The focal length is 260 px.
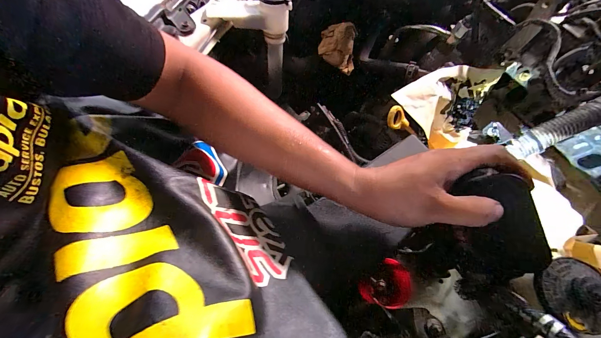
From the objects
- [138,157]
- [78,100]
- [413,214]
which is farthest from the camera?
[78,100]

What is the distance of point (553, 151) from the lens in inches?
21.41

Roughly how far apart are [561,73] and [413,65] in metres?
0.242

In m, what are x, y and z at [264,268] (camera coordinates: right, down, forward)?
(-0.037, 0.101, 0.264)

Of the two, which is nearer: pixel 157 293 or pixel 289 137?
pixel 157 293

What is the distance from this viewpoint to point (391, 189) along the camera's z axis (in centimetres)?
23.5

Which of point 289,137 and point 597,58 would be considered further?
point 597,58

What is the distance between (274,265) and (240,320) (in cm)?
7.7

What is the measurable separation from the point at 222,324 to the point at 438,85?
41.5cm

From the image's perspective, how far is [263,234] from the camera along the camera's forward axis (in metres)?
0.293

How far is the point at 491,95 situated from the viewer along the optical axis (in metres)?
0.563

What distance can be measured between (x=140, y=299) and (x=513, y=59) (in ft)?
2.231

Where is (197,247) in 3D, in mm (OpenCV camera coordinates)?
(-93, 71, 234)

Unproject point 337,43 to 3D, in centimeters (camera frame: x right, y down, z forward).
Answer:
(7.5, -25.4, 52.5)

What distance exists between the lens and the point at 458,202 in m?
0.212

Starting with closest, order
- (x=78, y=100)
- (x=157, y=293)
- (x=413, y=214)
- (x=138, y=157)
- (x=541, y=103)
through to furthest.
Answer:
1. (x=157, y=293)
2. (x=413, y=214)
3. (x=138, y=157)
4. (x=78, y=100)
5. (x=541, y=103)

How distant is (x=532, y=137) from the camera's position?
35.2cm

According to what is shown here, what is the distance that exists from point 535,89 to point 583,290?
18.20 inches

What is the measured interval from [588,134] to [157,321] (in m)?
0.702

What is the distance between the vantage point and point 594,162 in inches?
19.29

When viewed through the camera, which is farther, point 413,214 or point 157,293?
point 413,214

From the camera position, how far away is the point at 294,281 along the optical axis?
262 millimetres

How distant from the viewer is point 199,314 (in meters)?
0.185
